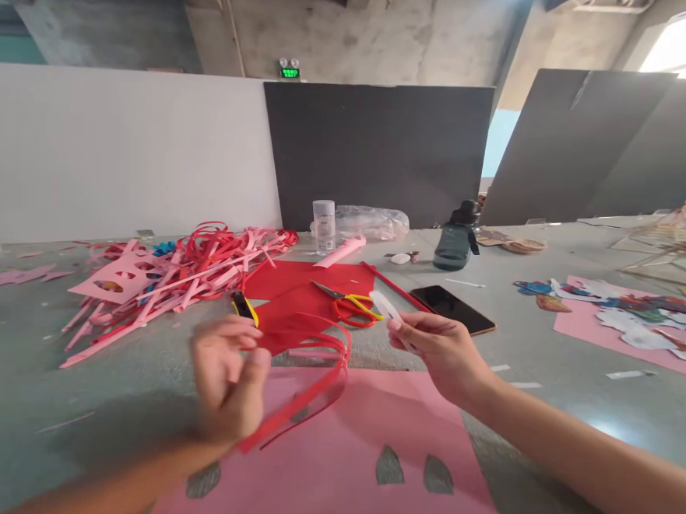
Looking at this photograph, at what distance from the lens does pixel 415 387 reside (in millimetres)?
311

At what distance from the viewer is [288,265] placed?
25.17 inches

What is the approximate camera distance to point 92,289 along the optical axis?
0.505 m

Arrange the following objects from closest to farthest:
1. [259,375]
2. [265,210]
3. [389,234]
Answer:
[259,375] < [389,234] < [265,210]

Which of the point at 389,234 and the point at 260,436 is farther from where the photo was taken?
the point at 389,234

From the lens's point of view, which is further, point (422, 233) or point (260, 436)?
point (422, 233)

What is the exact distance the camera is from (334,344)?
33.3 cm

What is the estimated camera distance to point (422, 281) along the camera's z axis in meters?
0.586

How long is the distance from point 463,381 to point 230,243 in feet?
1.951

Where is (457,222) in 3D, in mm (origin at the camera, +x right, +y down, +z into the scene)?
(271, -108, 583)

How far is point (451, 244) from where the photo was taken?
23.39 inches

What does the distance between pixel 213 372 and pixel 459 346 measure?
9.57 inches

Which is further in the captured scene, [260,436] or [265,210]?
[265,210]

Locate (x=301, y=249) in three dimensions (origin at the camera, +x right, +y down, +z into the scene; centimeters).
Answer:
(-13.4, -3.2, 79.1)

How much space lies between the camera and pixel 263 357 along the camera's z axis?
0.215 m

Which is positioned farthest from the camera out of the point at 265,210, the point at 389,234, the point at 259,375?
the point at 265,210

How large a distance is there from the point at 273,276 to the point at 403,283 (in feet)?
1.025

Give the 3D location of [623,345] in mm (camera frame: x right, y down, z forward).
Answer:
(467, 195, 394)

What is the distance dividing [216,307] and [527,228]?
117.4 cm

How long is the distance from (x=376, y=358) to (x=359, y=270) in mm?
316

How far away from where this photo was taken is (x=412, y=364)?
1.152 feet

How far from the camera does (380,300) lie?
0.985 ft

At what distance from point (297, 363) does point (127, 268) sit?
510 millimetres
